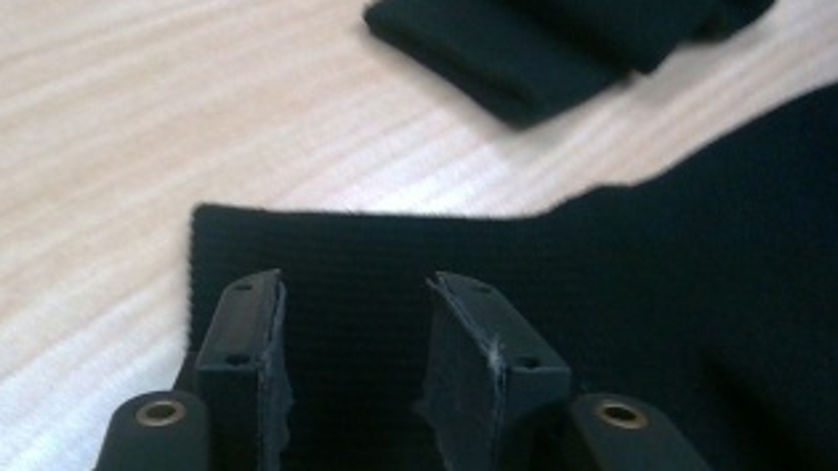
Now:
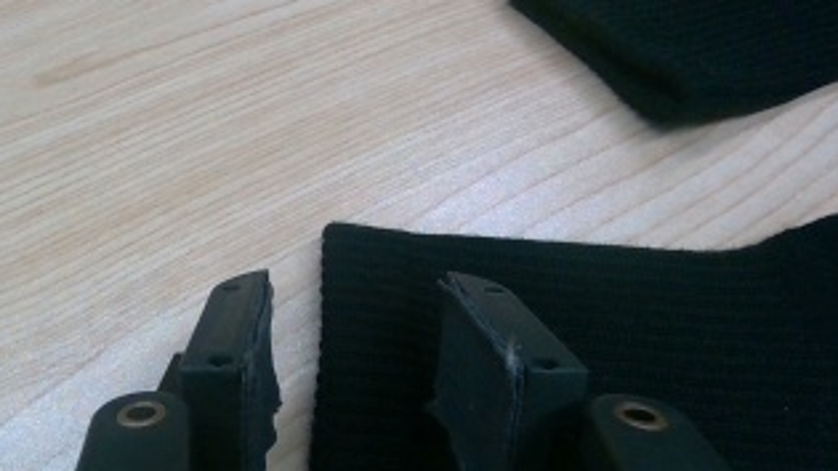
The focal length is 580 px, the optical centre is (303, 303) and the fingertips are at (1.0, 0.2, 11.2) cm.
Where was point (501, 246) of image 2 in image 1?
[346, 220]
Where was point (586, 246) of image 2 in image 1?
[415, 218]
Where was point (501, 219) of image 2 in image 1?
[347, 197]
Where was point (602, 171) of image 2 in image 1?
[436, 157]
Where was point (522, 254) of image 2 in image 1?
[362, 226]
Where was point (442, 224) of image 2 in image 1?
[296, 203]
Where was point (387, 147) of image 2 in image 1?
[252, 138]
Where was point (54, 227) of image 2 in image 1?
out of view
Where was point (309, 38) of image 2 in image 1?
[185, 43]
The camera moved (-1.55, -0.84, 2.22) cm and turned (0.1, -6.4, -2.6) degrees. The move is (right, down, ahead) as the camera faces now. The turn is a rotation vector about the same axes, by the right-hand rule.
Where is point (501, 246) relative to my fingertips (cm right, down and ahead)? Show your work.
Same point in image 1: (346, 220)
Lens distortion: small
Without the rotation = (346, 220) rotated by (-0.1, 6.4, 2.6) degrees = (416, 223)
Disparity in x = 416 - 501 = -85 px
Pixels from centre = 416 - 303 = 113 px
Depth = (focal length * move right - pixels from centre * move ahead) / disparity = (580 * (-1.55) - 113 * 2.22) / (-85) = (-899 - 250.86) / (-85) = -1149.86 / (-85) = 13.5 cm
Right of the camera = (x - centre x) * depth / focal length = (501 - 303) * 13.5 / 580 = 4.6 cm
Down from the camera = (y - centre y) * depth / focal length = (246 - 303) * 13.5 / 580 = -1.3 cm
From the fingertips = (right, down, depth) - fingertips = (4.6, -1.3, 13.5) - (1.0, 0.2, 11.2) = (3.6, -1.5, 2.3) cm
Is that point where the fingertips would close? no
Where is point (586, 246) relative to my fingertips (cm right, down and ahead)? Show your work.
Same point in image 1: (415, 218)
Lens distortion: small
Without the rotation = (415, 218) rotated by (-0.1, 6.4, 2.6) degrees = (488, 223)
Disparity in x = 488 - 586 = -98 px
Pixels from centre = 488 - 303 = 185 px
Depth = (focal length * move right - pixels from centre * move ahead) / disparity = (580 * (-1.55) - 185 * 2.22) / (-98) = (-899 - 410.7) / (-98) = -1309.7 / (-98) = 13.4 cm
Right of the camera = (x - centre x) * depth / focal length = (586 - 303) * 13.4 / 580 = 6.5 cm
Down from the camera = (y - centre y) * depth / focal length = (246 - 303) * 13.4 / 580 = -1.3 cm
From the fingertips = (right, down, depth) - fingertips = (6.5, -1.3, 13.4) - (1.0, 0.2, 11.2) = (5.5, -1.5, 2.2) cm
Is that point where the fingertips would close? no
